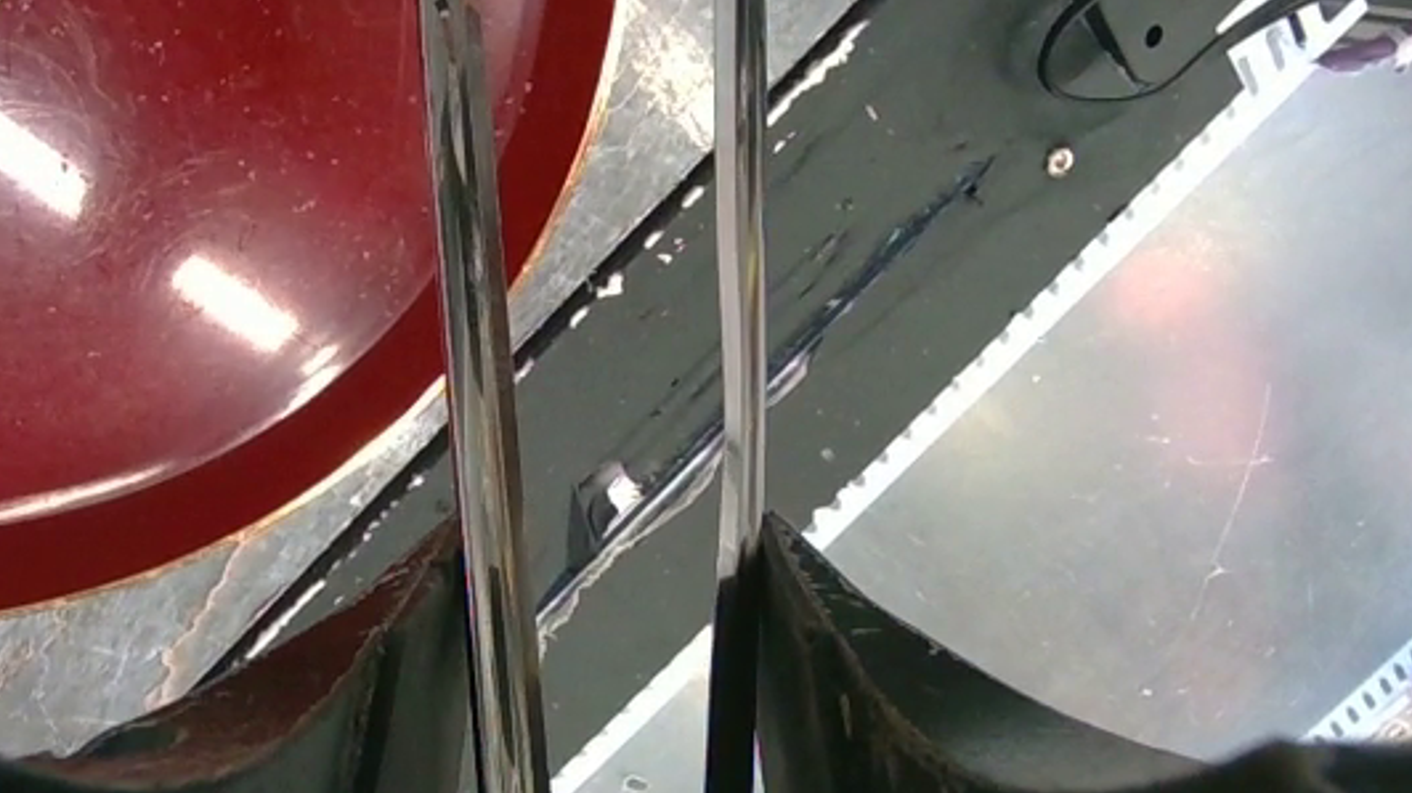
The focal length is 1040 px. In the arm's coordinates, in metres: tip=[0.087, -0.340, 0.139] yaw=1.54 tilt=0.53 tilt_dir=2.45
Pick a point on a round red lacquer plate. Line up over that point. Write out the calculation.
Round red lacquer plate: at (78, 290)
Going straight down, the gripper lands at: (438, 269)
Offset right in the picture ≈ -0.080 m
Offset up in the picture ≈ 0.005 m (measured in the arm's xy plane; from this camera angle, the point appears below the landing spot)
Picture right, in the arm's axes = (cos(yaw), sin(yaw)) = (cos(1.54), sin(1.54)) = (0.031, 1.000)
Picture up, in the arm's axes = (-sin(yaw), cos(yaw)) = (-1.000, 0.031)
Move = offset right × picture right + offset up × picture up = -0.080 × (0.031, 1.000) + 0.005 × (-1.000, 0.031) = (-0.007, -0.080) m
Target = tip + move = (0.087, -0.340) + (-0.007, -0.080) = (0.080, -0.420) m
Length of the move = √((-0.007)² + (-0.080)²) = 0.080 m
Already lined up (within 0.02 m)? 0.080 ≥ 0.02, so no
